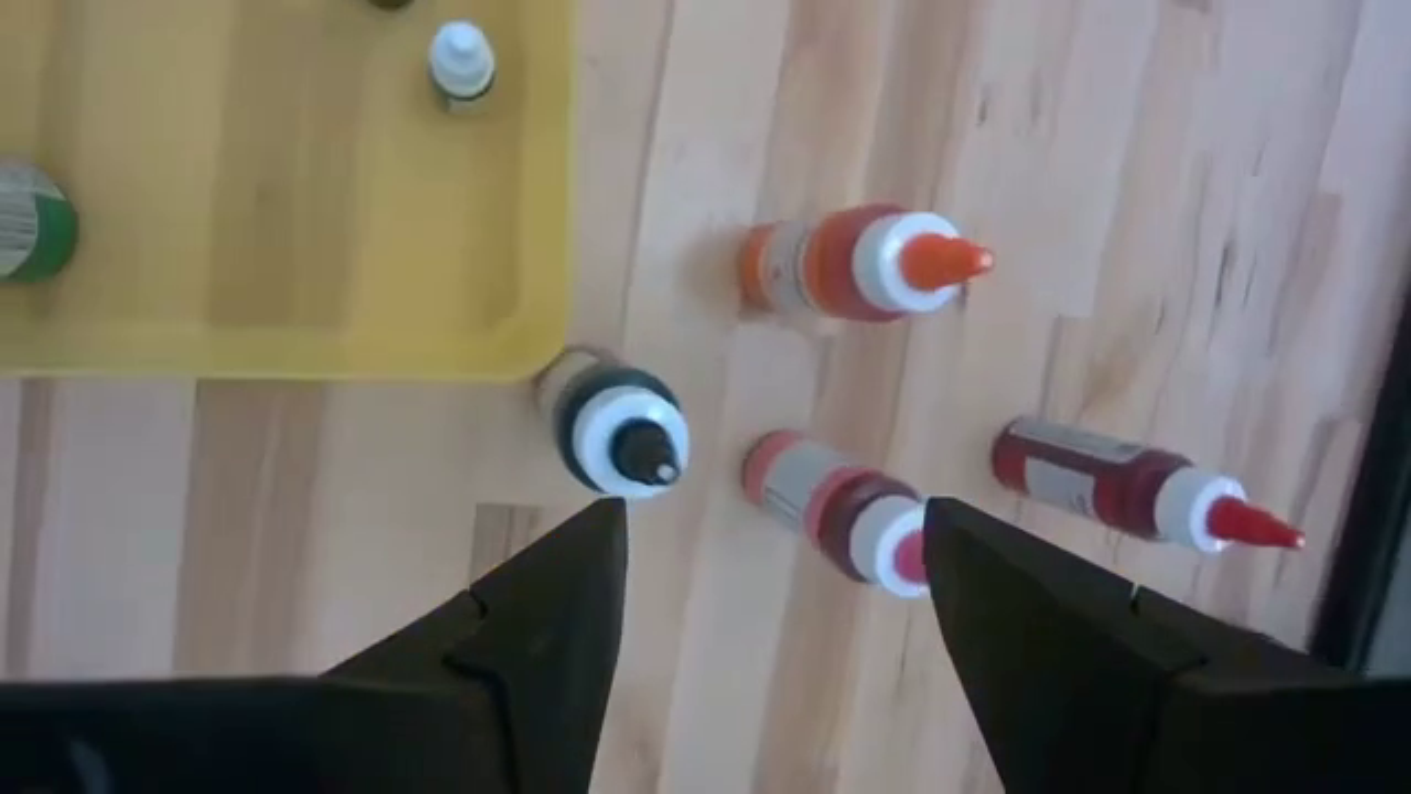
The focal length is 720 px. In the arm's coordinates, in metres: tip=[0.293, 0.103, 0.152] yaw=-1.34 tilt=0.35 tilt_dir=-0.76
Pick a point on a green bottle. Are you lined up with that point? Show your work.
Green bottle: pixel (36, 210)
Going straight down, the gripper lands at: (664, 429)
Offset right in the image ≈ -0.156 m
Offset up in the image ≈ 0.054 m
Image right, in the arm's axes = (cos(yaw), sin(yaw)) = (cos(-1.34), sin(-1.34)) = (0.229, -0.973)
Image up, in the arm's axes = (-sin(yaw), cos(yaw)) = (0.973, 0.229)
Move = offset right × image right + offset up × image up = -0.156 × (0.229, -0.973) + 0.054 × (0.973, 0.229) = (0.017, 0.164) m
New position = tip + move = (0.293, 0.103) + (0.017, 0.164) = (0.310, 0.267) m
Distance to move = √(0.017² + 0.164²) = 0.165 m
Lined up (within 0.02 m)? 0.165 ≥ 0.02, so no
